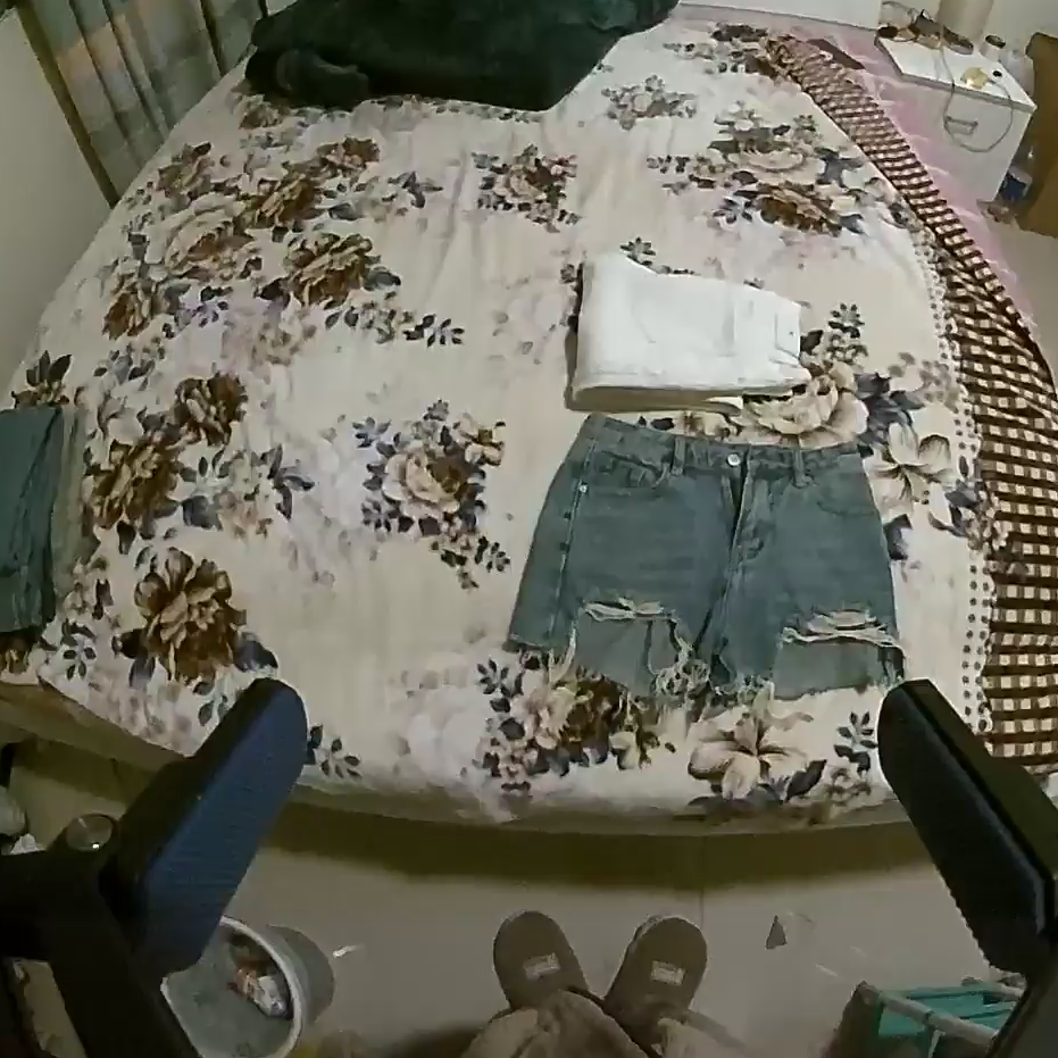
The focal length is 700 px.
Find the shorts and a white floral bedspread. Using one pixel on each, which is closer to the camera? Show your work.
Shorts: pixel (686, 568), depth ≈ 86.2 cm
White floral bedspread: pixel (301, 352), depth ≈ 103.8 cm
Depths: 86.2 < 103.8
Closer: shorts
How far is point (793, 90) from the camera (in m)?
1.460
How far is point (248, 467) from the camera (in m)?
0.931
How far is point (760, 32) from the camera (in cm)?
164.8
